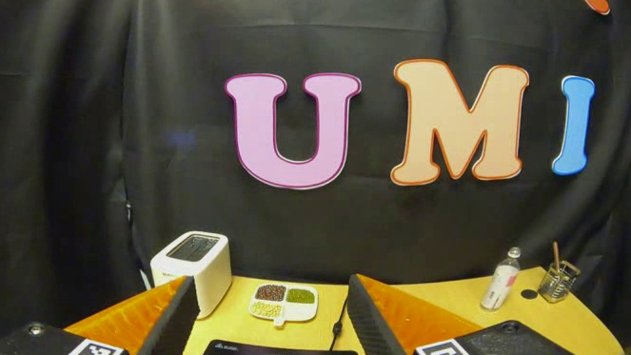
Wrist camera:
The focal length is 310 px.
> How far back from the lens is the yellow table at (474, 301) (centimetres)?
Around 67.1 cm
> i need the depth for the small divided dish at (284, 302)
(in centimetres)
Around 67.6 cm
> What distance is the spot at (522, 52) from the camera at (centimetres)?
Around 55.4 cm
